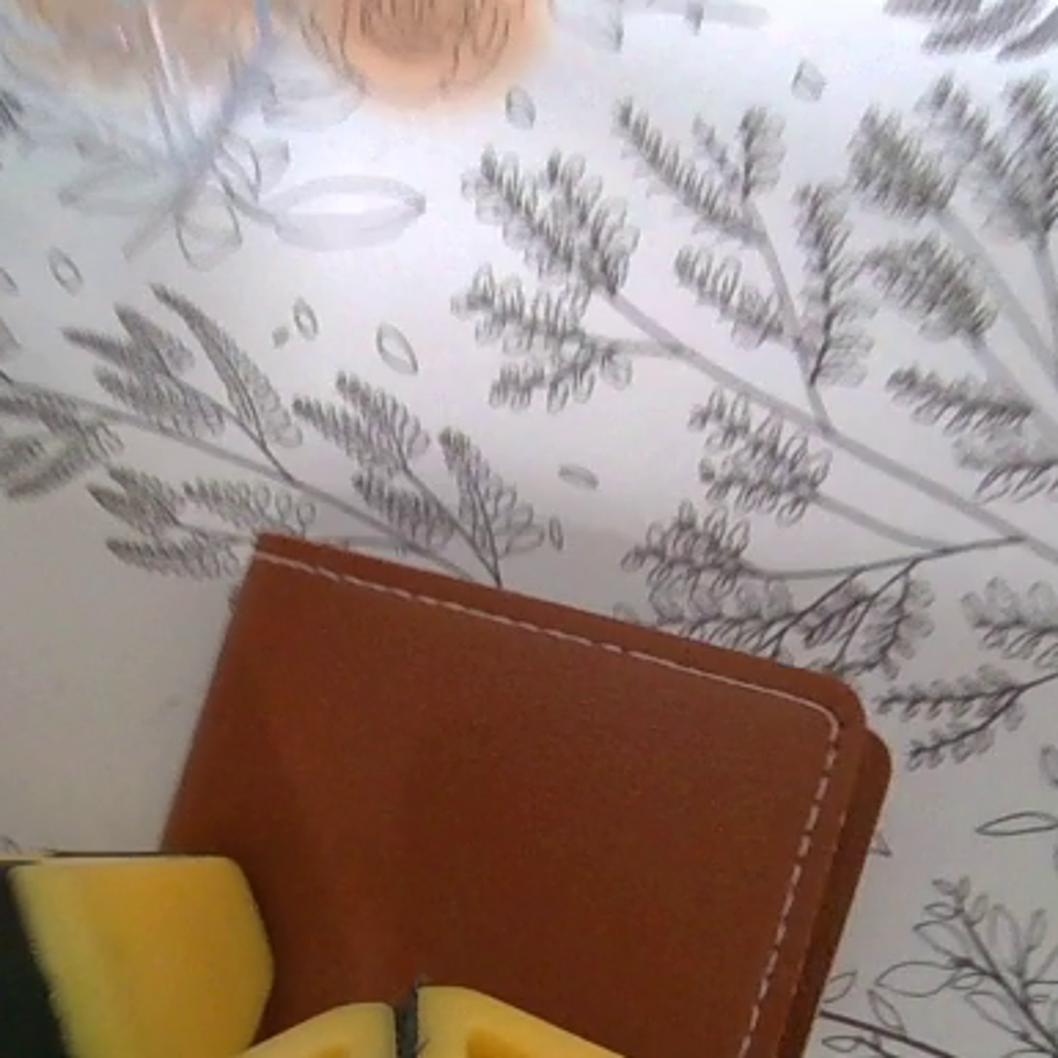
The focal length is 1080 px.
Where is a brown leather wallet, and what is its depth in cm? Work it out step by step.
Position in the image: (597, 823)
Edge pixels: (187, 760), (839, 928)
Apparent size = √((839 − 187)² + (928 − 760)²) = 673 px
True size ≈ 7.7 cm
Depth = focal length × true size ÷ apparent size = 1080 × 7.7 ÷ 673 = 12.4 cm
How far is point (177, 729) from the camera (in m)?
0.14
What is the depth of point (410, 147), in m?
0.14
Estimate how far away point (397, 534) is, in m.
0.14
